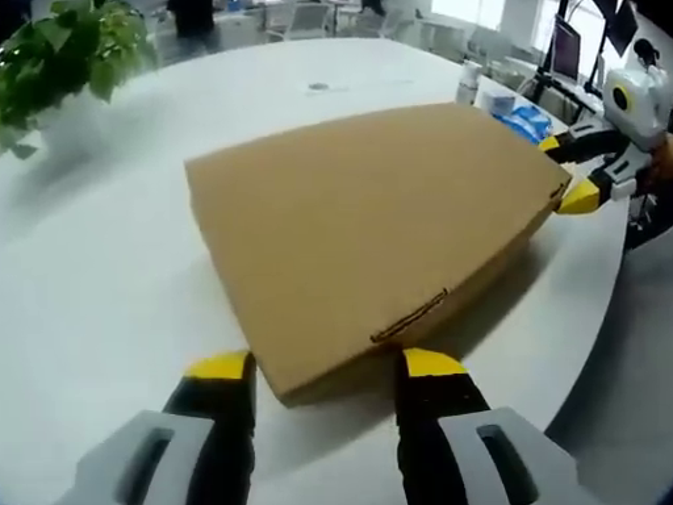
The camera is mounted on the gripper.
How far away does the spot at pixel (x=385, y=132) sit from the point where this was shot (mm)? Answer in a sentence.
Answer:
Measured from the camera, the spot at pixel (x=385, y=132) is 183 millimeters away.
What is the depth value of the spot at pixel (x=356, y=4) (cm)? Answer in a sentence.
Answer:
The spot at pixel (x=356, y=4) lies at roughly 262.1 centimeters from the camera.
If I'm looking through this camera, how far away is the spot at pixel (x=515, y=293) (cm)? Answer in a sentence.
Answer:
From where the picture was taken, the spot at pixel (x=515, y=293) is about 21.7 centimeters away.
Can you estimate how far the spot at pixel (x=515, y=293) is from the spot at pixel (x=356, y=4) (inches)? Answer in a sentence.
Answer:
The spot at pixel (x=356, y=4) and the spot at pixel (x=515, y=293) sit about 162.3 inches from each other.
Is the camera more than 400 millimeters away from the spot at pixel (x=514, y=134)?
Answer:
No
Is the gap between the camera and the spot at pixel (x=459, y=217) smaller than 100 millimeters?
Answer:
No
